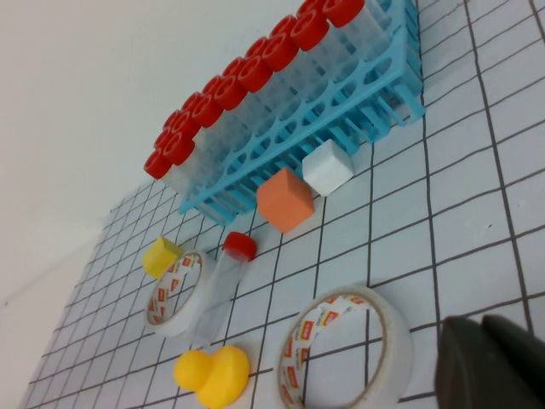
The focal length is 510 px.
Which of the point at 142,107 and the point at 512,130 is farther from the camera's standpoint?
the point at 142,107

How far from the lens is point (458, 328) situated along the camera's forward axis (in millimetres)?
105

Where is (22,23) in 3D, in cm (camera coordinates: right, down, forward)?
(-31.2, -24.1, 66.5)

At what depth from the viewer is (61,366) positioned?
2.078 feet

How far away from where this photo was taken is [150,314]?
1.674 feet

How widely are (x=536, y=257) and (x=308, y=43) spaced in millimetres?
234

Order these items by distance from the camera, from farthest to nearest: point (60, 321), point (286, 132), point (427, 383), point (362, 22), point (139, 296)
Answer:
point (60, 321), point (139, 296), point (286, 132), point (362, 22), point (427, 383)

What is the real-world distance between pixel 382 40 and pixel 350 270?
0.595 ft

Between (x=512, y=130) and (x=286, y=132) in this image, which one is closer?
(x=512, y=130)

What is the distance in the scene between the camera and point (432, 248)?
0.323 m

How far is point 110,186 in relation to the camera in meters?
0.858

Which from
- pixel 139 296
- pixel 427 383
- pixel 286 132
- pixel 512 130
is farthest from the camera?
pixel 139 296

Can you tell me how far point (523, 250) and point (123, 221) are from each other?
62.5cm

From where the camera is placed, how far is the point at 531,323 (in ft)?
0.826

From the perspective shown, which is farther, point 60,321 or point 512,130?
point 60,321

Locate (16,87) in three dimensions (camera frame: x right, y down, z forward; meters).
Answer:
(-0.355, -0.177, 0.740)

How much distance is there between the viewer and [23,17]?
65.9 cm

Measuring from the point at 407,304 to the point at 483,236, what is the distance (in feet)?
0.194

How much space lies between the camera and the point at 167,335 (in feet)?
1.595

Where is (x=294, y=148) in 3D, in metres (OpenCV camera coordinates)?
(0.025, -0.055, 0.452)

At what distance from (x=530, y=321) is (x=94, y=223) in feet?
2.654

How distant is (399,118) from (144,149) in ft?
1.578

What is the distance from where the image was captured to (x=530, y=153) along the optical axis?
311 millimetres
